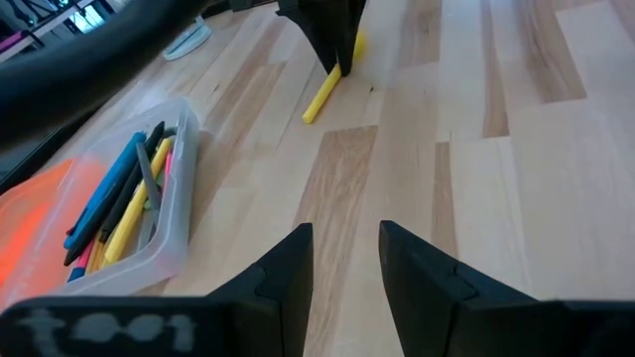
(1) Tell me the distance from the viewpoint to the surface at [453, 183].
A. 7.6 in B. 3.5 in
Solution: A. 7.6 in
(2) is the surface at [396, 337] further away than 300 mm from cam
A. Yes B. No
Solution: B. No
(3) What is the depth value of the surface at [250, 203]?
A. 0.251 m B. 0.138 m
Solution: A. 0.251 m
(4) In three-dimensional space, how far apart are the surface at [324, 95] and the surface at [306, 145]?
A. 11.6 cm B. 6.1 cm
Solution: B. 6.1 cm
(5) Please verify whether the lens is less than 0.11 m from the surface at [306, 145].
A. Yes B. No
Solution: B. No
